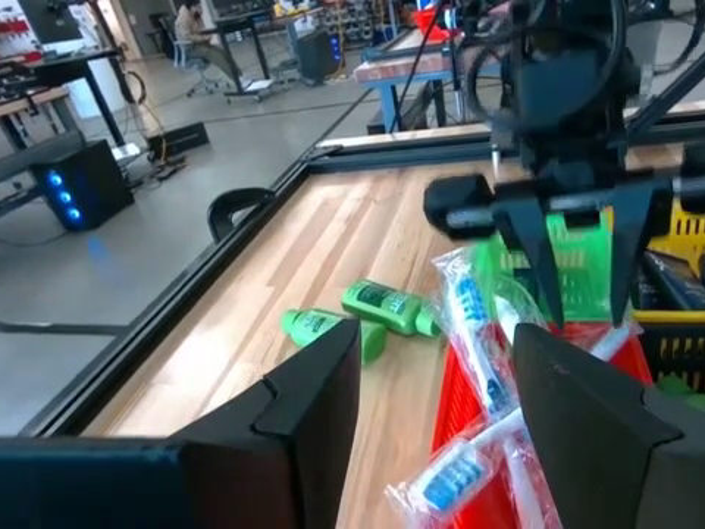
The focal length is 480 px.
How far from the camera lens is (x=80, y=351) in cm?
217.7

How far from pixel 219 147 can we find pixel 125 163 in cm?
86.8

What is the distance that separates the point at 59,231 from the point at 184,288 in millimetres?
3632

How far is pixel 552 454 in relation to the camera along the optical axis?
84 mm

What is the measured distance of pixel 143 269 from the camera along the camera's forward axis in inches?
109.22

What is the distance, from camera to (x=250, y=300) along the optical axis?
20.40 inches

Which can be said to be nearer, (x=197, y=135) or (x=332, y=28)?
(x=197, y=135)

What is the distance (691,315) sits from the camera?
274mm

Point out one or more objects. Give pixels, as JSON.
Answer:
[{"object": "green basket", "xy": [579, 257]}]

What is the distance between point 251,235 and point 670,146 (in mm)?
591

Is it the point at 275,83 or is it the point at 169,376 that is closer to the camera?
the point at 169,376

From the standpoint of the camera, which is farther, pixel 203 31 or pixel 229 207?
pixel 203 31

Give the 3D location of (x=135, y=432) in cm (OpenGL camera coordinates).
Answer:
(-16.8, -13.2, -38.6)

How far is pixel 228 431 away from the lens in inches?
2.43

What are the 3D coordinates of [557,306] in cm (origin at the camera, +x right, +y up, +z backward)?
(11.6, -2.4, -26.0)

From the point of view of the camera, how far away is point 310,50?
5.186 m

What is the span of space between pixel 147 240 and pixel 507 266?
3127 mm

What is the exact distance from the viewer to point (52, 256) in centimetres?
325.1
